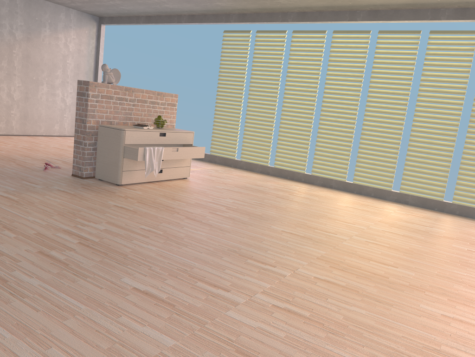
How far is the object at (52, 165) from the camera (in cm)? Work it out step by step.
Endpoints: (45, 161), (60, 168)
Actual span ~ 20.3 cm
Span in pixels = sqrt((60 - 45)**2 + (168 - 161)**2) = 17 px
Focal length ~ 410 px
Distance = focal length * actual span / span in pixels = 410 * 20.3 / 17 = 489.6 cm
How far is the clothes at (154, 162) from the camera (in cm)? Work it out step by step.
Endpoints: (155, 147), (155, 177)
Actual span ~ 32.9 cm
Span in pixels = 177 - 147 = 30 px
Distance = focal length * actual span / span in pixels = 410 * 32.9 / 30 = 449.6 cm
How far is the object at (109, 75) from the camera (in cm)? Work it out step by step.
Endpoints: (105, 63), (105, 83)
Actual span ~ 22.2 cm
Span in pixels = 83 - 63 = 20 px
Distance = focal length * actual span / span in pixels = 410 * 22.2 / 20 = 455.1 cm
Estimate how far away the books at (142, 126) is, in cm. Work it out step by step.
Endpoints: (134, 124), (153, 128)
Actual span ~ 22.3 cm
Span in pixels = sqrt((153 - 134)**2 + (128 - 124)**2) = 19 px
Distance = focal length * actual span / span in pixels = 410 * 22.3 / 19 = 481.2 cm
